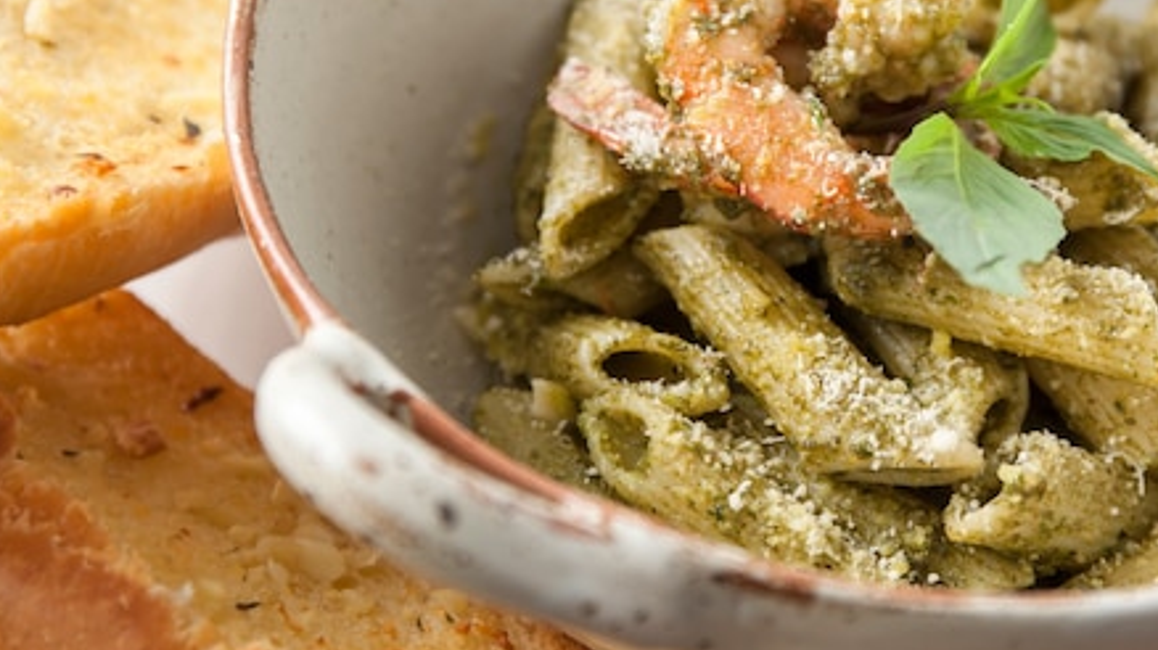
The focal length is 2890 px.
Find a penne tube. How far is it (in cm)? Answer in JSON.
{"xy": [760, 492], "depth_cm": 30.8}
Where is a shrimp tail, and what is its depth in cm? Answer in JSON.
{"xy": [635, 128], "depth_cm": 32.4}
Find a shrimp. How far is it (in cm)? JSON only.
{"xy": [783, 56], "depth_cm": 33.1}
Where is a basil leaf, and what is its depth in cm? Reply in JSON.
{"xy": [1024, 3], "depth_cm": 31.5}
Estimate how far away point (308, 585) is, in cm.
32.4
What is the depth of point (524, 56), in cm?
37.4
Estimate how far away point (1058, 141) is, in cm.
31.2
